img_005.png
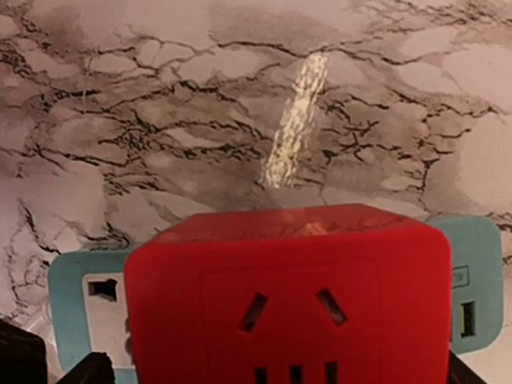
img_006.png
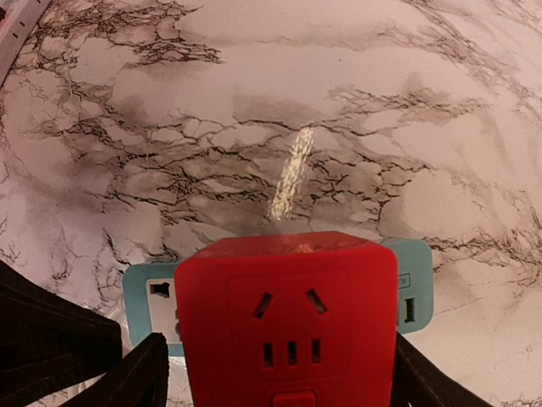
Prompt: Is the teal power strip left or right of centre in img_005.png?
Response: right

